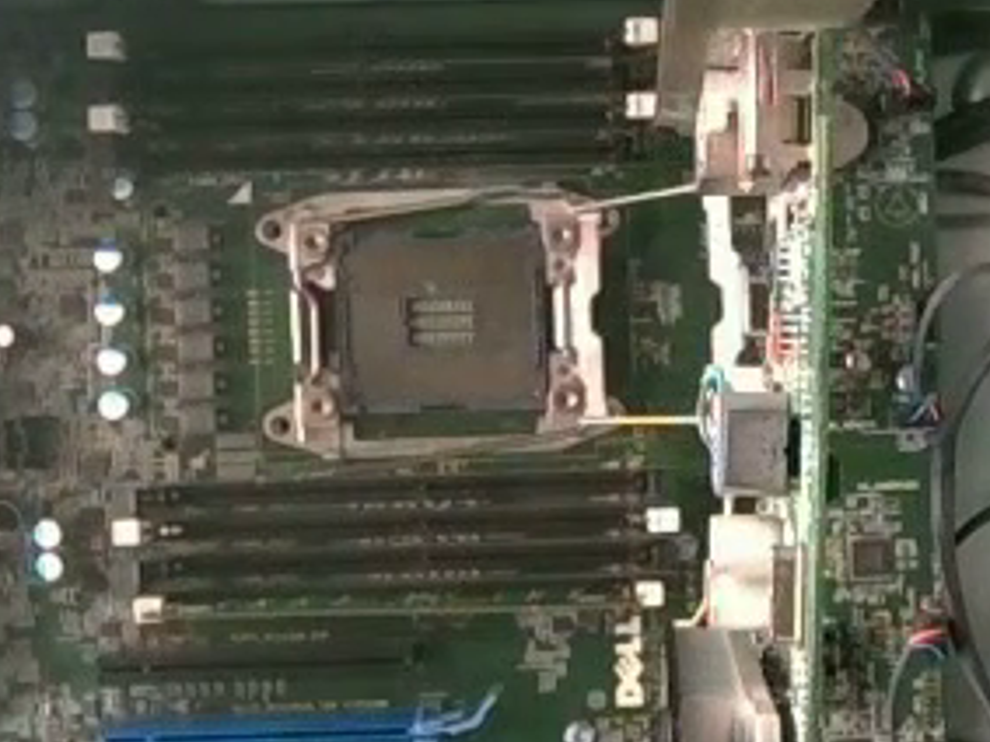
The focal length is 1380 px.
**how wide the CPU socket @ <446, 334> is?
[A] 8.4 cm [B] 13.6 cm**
A

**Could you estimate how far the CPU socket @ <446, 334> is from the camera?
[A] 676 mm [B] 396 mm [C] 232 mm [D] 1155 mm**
B

